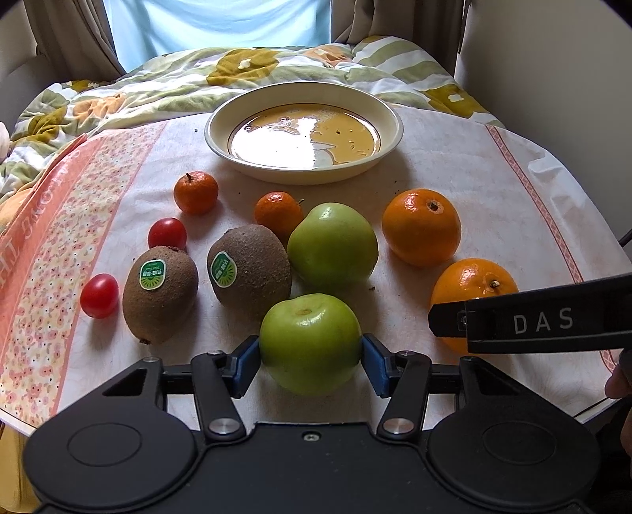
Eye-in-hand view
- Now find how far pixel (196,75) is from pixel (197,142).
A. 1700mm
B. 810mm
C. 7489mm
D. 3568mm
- B
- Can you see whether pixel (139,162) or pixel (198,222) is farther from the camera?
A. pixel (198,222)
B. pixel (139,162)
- B
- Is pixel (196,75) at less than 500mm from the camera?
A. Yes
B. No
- B
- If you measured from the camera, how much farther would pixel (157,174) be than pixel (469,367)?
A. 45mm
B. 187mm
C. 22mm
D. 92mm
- B
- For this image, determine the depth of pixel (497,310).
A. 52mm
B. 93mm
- B
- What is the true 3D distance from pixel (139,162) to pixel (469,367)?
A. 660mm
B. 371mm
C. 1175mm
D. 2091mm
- B
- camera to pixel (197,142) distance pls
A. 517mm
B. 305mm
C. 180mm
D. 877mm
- B
